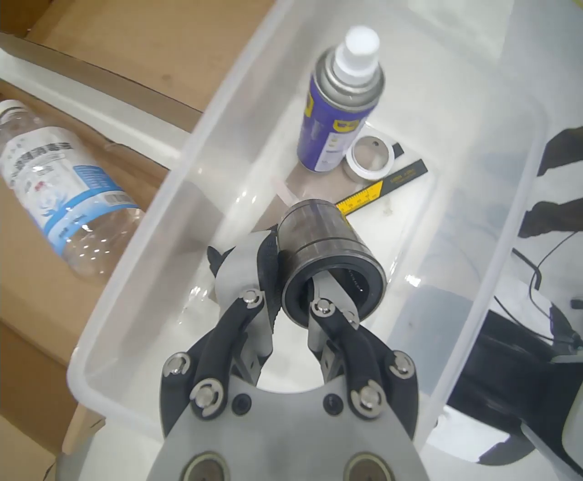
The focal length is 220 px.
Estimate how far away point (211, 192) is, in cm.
15.2
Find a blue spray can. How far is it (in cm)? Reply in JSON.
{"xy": [336, 117], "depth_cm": 13.0}
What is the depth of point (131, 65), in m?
0.207
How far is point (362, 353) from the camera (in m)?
0.073
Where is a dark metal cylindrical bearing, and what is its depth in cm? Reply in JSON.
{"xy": [319, 254], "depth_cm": 10.3}
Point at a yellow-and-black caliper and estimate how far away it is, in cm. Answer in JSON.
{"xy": [383, 187], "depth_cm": 21.5}
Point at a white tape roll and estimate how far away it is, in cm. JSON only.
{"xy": [370, 157], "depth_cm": 21.6}
